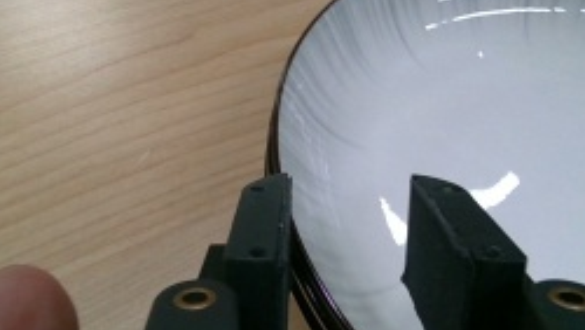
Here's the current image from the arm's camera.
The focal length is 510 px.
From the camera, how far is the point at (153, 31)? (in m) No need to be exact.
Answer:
0.21
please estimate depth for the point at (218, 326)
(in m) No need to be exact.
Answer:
0.06
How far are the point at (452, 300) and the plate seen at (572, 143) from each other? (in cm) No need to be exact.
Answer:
13
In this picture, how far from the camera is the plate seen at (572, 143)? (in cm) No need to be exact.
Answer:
18
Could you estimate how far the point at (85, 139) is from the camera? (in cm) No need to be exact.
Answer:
17
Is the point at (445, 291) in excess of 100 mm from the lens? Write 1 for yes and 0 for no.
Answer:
0
